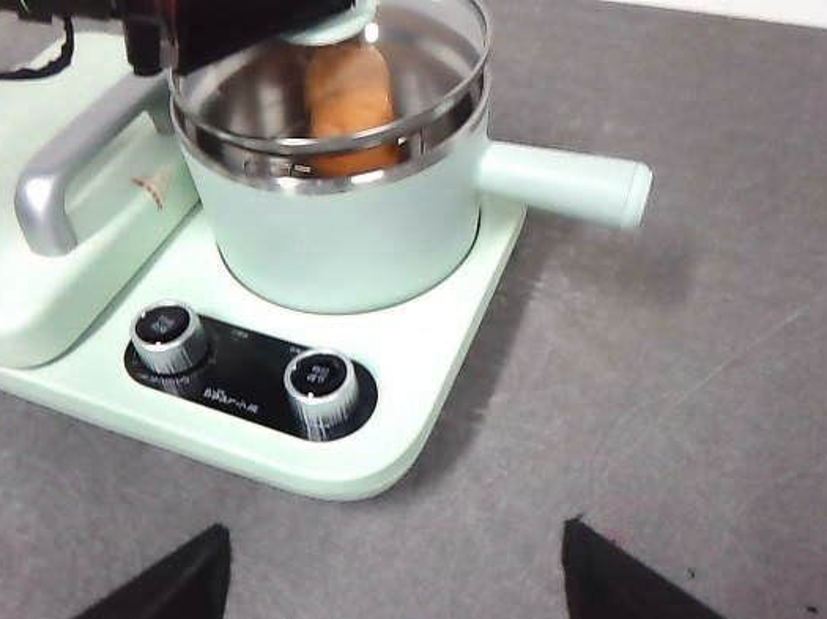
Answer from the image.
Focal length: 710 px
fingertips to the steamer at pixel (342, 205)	Left 0.023 m / up 0.028 m / forward 0.220 m
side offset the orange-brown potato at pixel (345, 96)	Left 0.024 m
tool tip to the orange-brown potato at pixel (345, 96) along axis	0.265 m
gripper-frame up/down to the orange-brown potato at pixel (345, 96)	Up 0.073 m
